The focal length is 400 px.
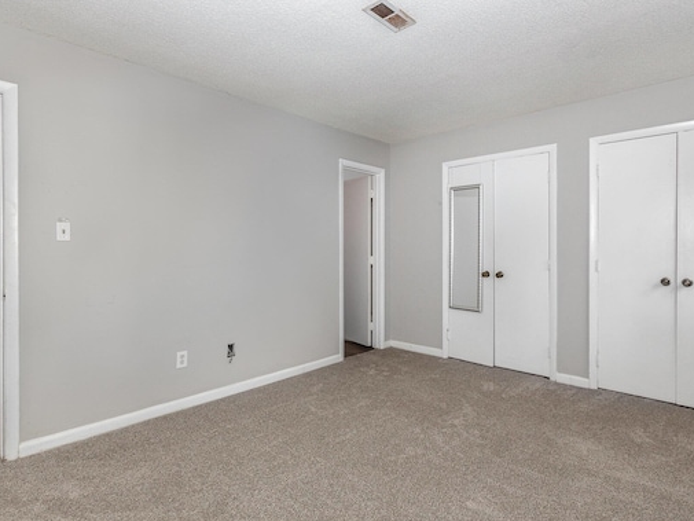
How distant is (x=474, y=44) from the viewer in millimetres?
2488

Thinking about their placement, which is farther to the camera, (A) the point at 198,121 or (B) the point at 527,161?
(B) the point at 527,161

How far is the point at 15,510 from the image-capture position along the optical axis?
6.36 ft

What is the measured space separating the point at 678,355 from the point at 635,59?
88.7 inches

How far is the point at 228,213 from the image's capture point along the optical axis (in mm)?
3401

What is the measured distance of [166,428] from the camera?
9.19 ft

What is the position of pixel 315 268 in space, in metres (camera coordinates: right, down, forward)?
(-0.32, 0.08, 4.15)

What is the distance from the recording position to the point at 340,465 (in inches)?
90.6

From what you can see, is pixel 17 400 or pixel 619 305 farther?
pixel 619 305

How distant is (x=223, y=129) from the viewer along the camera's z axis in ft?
11.0

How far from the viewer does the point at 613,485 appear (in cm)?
205

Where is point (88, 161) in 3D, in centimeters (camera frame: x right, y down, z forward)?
(-169, -65, 267)

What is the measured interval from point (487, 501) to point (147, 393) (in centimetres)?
235

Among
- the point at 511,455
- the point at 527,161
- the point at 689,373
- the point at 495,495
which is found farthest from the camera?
the point at 527,161

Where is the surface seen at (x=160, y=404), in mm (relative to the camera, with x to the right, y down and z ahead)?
(-1367, 1056, 3026)

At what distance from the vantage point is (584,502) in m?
1.92

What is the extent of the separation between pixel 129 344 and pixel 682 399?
4.17 meters

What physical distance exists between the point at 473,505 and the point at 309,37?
2.72 meters

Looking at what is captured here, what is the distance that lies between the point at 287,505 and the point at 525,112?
3730mm

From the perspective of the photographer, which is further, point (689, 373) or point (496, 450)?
point (689, 373)

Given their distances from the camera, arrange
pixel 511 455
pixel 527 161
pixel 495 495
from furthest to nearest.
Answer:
pixel 527 161 → pixel 511 455 → pixel 495 495

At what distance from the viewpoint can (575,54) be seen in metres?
2.59

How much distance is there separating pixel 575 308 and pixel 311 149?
2935mm
